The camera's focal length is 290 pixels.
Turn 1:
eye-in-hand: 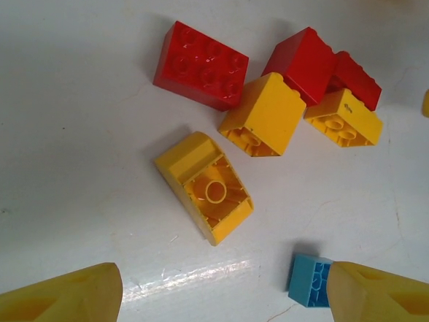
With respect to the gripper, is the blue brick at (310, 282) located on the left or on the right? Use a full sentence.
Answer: With the gripper as reference, the blue brick at (310, 282) sits to the right.
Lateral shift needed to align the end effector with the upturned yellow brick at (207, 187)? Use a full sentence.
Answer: The lateral offset of the upturned yellow brick at (207, 187) from the gripper fingertips is 1 cm left.
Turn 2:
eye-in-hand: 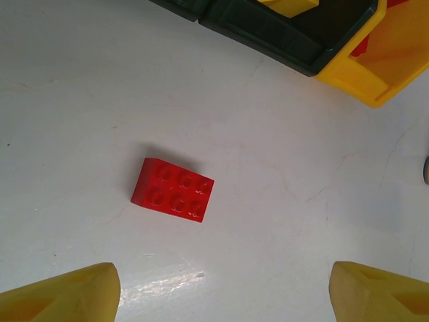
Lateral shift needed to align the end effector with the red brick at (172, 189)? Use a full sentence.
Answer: Relative to the jaws, the side-to-side position of the red brick at (172, 189) is 3 cm left.
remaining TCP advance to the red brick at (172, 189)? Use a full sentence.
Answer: The gripper's remaining advance to be level with the red brick at (172, 189) is 9 cm.
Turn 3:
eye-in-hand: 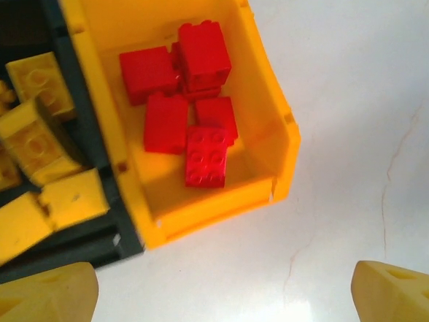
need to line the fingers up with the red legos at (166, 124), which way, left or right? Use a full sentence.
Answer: In this image, the red legos at (166, 124) sits on the gripper's left.
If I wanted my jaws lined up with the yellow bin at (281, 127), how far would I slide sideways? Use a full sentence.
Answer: For the fingers to line up with the yellow bin at (281, 127), the hand should shift 4 cm right.
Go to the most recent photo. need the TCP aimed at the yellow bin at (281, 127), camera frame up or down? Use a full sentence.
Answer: For pointing at the yellow bin at (281, 127), the required shift in the wrist image is up.
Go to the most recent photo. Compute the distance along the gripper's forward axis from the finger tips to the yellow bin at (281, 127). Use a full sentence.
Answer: Depth-wise, along the approach, the yellow bin at (281, 127) lies in front of the fingers by 12 cm.
